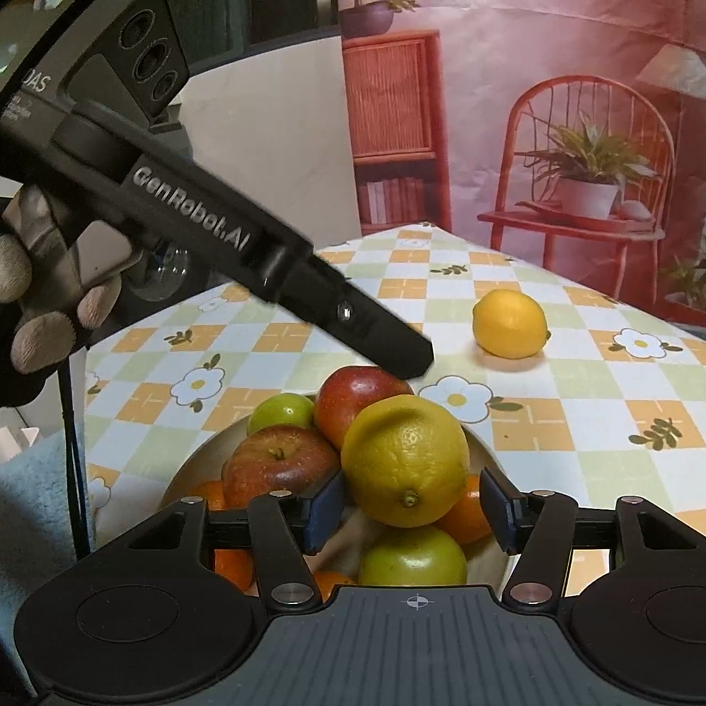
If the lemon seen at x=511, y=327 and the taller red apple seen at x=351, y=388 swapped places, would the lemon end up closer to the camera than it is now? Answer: yes
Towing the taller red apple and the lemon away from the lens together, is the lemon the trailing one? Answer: no
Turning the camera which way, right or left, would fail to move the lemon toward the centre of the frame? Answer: left
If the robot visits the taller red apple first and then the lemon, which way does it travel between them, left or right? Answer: right
